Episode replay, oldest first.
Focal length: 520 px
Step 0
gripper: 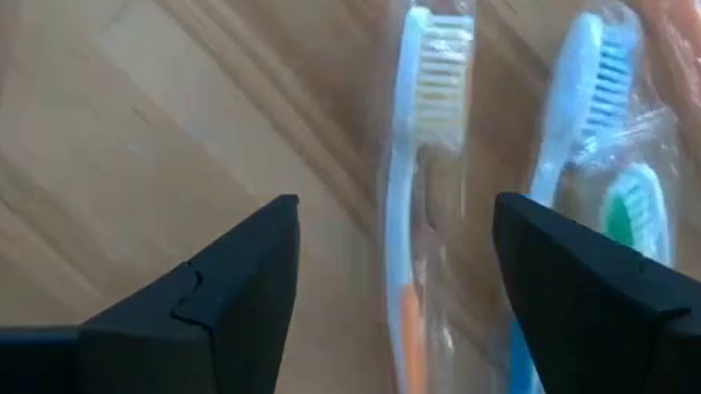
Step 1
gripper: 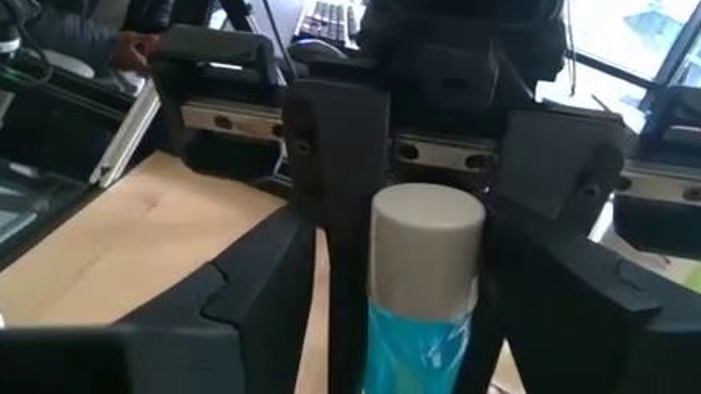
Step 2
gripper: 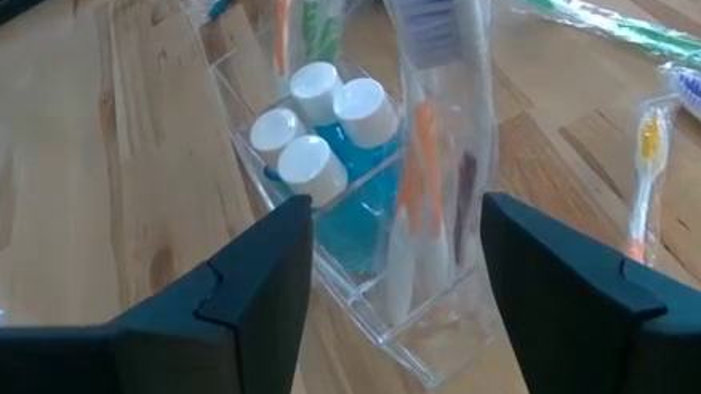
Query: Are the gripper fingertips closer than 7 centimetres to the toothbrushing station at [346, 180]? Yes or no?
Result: No
